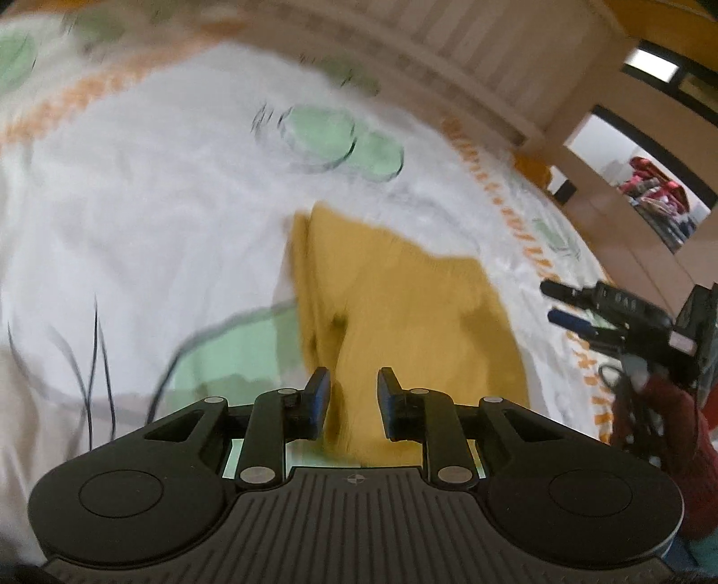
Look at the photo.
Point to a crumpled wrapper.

can't see any crumpled wrapper

between the point at (490, 55) and the white bed sheet seen at (157, 202) which is further from camera

the point at (490, 55)

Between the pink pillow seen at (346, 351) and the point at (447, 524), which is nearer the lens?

pink pillow not found

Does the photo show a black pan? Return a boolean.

false

